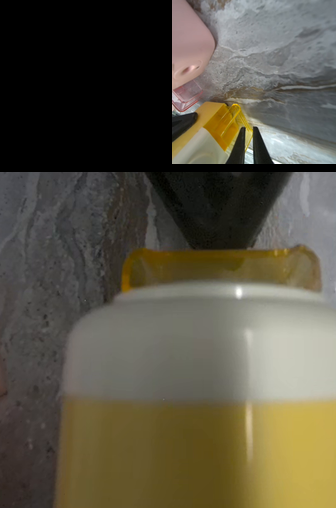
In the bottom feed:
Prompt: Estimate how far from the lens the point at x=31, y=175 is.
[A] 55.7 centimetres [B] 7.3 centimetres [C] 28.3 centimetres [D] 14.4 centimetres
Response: D

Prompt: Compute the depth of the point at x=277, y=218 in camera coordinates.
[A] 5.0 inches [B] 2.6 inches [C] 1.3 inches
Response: A

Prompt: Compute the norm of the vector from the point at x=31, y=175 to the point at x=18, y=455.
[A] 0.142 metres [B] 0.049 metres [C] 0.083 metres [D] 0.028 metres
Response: C

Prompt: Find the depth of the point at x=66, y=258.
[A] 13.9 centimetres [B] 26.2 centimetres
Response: A

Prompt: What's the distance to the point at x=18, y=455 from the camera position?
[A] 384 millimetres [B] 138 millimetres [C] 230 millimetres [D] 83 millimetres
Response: B

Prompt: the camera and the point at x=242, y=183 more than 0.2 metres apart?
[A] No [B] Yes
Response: A

